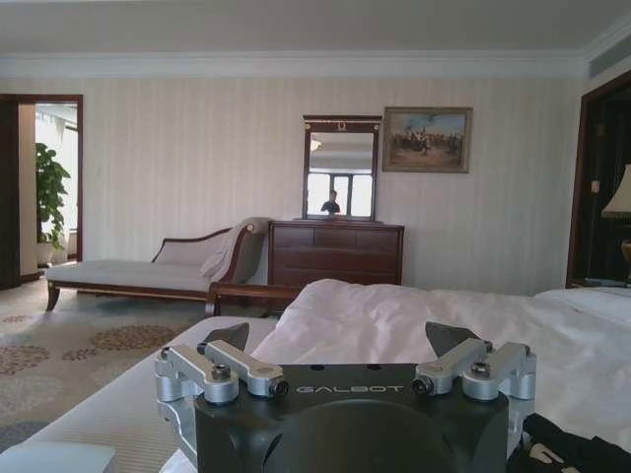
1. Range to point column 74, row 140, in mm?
4050mm
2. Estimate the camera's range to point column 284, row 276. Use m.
3.298m
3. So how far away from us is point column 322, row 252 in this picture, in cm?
325.0cm
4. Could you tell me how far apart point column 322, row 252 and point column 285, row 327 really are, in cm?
222.4cm
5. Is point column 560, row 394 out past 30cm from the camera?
yep
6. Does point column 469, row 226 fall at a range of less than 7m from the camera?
yep
